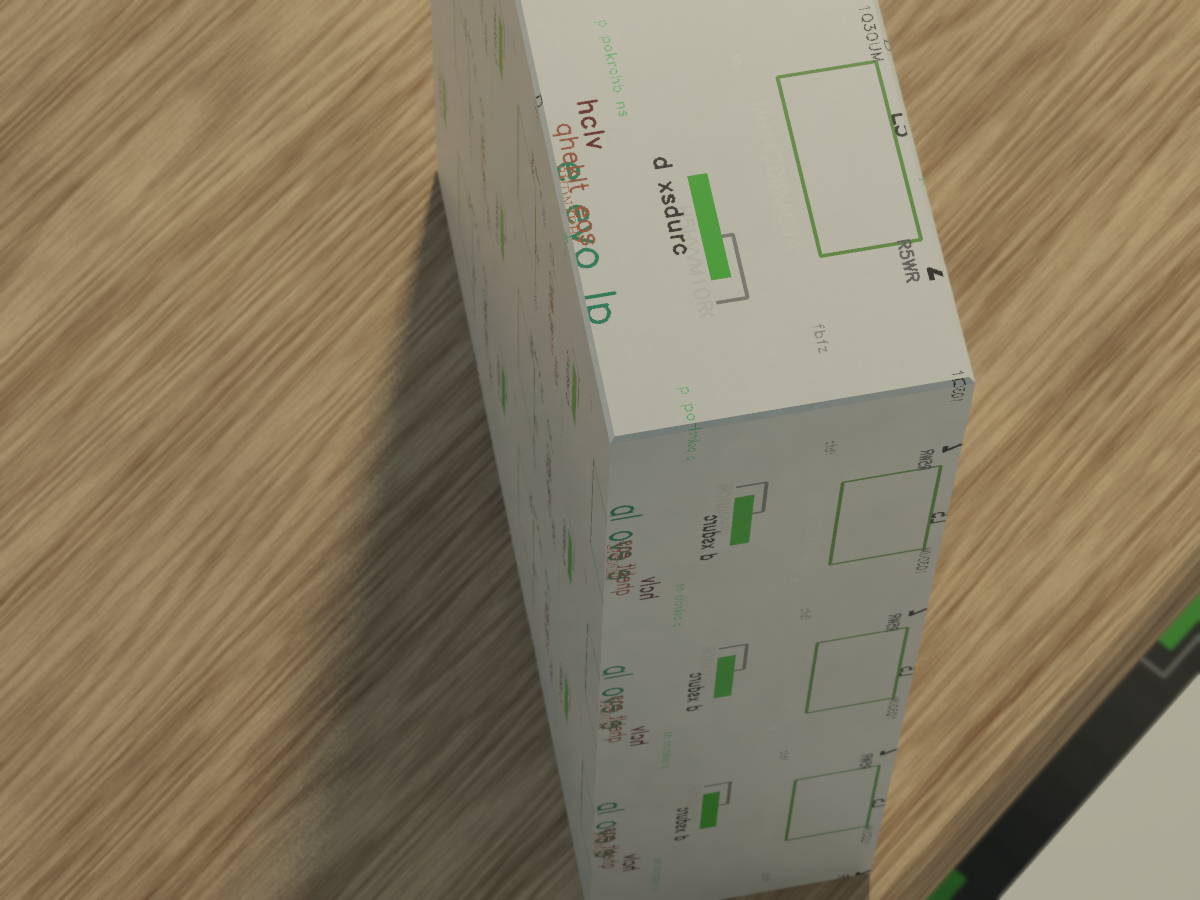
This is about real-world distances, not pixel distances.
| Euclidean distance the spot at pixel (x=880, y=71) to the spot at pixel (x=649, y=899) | 21.2 cm |
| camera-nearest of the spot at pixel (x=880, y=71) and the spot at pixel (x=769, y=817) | the spot at pixel (x=880, y=71) |
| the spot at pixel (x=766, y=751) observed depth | 74.9 cm |
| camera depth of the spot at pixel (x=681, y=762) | 74.6 cm |
